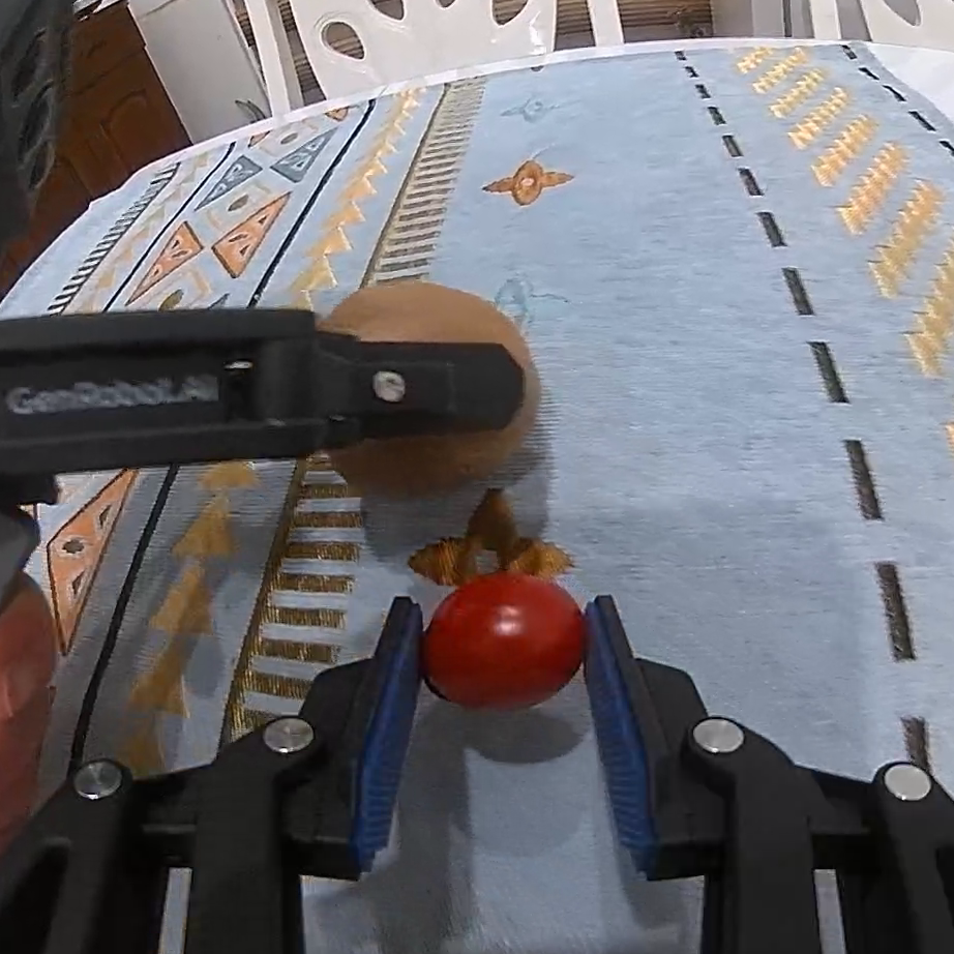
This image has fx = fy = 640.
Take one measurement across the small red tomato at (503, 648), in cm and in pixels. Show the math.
Real span ~ 2.6 cm
Opposite edges: (503, 572), (503, 708)
Apparent span = 708 - 572 = 136 px
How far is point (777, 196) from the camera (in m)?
0.242
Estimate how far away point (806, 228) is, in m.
0.225
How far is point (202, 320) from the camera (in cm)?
7.2
